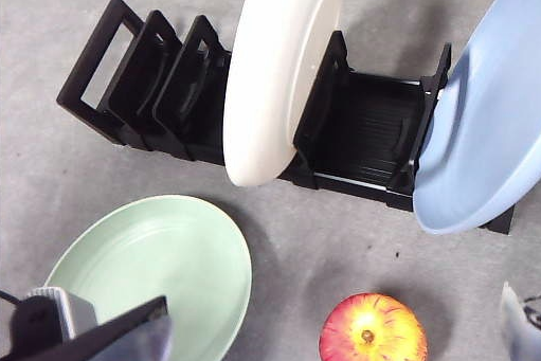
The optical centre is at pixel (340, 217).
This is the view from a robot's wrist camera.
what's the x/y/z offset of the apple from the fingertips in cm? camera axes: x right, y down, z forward (2.1, 5.5, 17.9)
